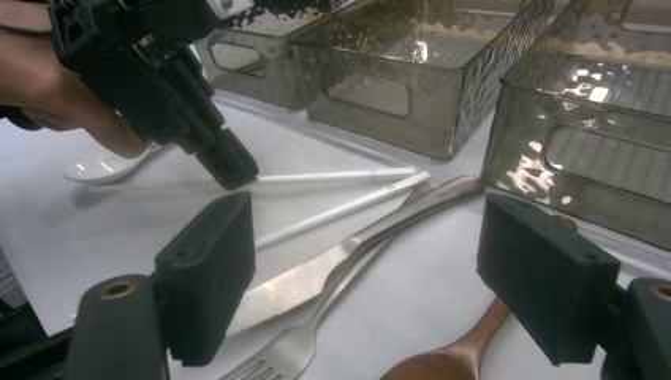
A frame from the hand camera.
Q1. what's the real distance the surface at column 130, row 146 to the wooden spoon at column 450, row 357
(Unit: millimetres)
A1. 215 mm.

Q2. Find the depth of the wooden spoon at column 450, row 357. (Unit: millimetres)
A2. 154 mm.

Q3. How much deeper does the surface at column 445, row 16 sit in the image than the surface at column 103, row 228 in millimetres?
A3. 192 mm.

Q4. If I'm looking through this camera, how far away is the surface at column 130, row 146 in millimetres?
A4. 214 mm.

Q5. camera to the surface at column 437, row 235 distance pls
(Unit: millimetres)
A5. 219 mm.

Q6. What's the length of the vector from the surface at column 437, row 235 to the surface at column 445, row 16 in millimetres?
A6. 356 mm.

Q7. depth from camera for the surface at column 307, row 282
(Unit: millimetres)
A7. 205 mm.

Q8. What's the depth to the surface at column 269, row 255 in millimetres?
A8. 223 mm.

